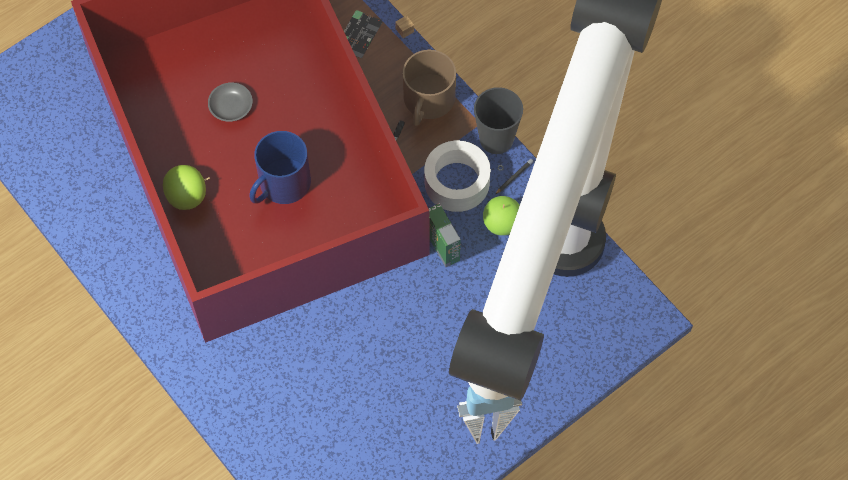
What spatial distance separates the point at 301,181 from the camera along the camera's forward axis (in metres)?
2.957

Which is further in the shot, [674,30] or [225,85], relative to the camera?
[674,30]

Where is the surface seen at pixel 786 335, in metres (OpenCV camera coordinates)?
(0.784, 0.206, 3.825)

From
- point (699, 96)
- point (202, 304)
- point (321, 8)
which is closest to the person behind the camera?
point (202, 304)

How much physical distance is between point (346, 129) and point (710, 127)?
4.135ft

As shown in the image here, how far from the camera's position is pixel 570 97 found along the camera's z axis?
2464 millimetres

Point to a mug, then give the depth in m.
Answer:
(281, 168), 3.026 m

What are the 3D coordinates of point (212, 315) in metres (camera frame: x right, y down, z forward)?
(-0.337, 0.120, 2.818)

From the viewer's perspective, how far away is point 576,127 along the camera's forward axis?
2454 millimetres

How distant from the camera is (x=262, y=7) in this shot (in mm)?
3169

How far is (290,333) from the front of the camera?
2.905 m

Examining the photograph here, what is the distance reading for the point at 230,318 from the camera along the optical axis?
9.370ft

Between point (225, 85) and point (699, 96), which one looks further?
point (699, 96)

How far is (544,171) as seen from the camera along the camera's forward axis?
2.458 m

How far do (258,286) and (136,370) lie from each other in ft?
3.567

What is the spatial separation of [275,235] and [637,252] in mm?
1181

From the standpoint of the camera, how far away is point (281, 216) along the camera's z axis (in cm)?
299.2

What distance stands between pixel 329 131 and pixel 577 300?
1.721 feet
